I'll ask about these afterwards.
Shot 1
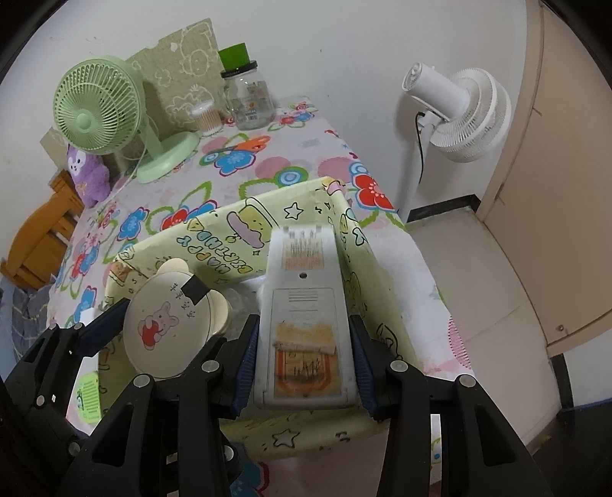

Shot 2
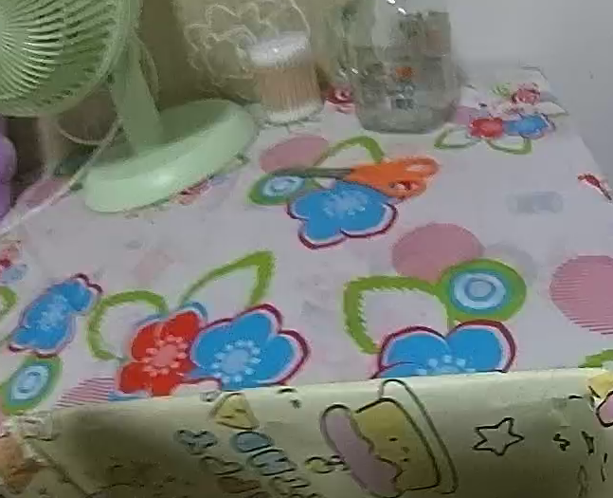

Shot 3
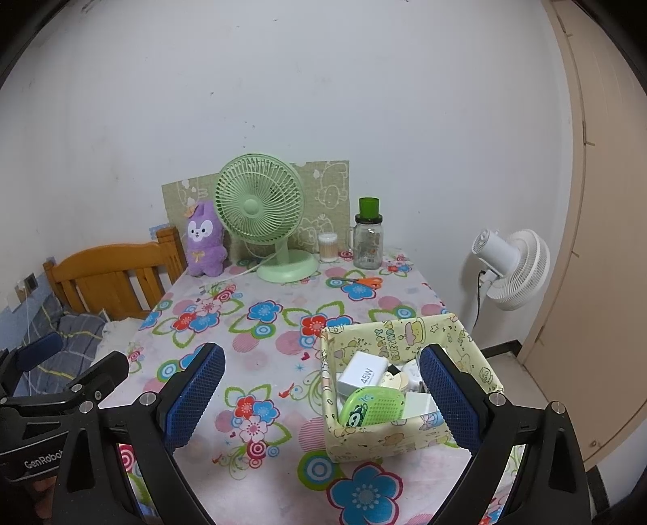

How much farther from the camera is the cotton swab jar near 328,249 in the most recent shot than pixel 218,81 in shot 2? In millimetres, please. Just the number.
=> 101
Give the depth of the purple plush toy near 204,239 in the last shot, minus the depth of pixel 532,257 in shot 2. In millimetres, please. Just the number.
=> 332
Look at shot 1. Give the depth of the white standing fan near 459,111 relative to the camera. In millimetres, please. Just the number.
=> 386
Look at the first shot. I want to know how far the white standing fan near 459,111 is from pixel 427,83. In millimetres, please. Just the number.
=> 109
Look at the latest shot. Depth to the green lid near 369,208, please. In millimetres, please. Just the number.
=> 600
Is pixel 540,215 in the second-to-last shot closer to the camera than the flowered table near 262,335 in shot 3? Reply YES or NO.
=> YES
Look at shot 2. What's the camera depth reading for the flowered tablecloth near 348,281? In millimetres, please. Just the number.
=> 339
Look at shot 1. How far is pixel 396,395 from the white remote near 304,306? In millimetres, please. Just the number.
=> 63
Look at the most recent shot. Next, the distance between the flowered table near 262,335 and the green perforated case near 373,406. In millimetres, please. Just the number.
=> 277
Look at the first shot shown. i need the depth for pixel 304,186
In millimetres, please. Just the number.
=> 157
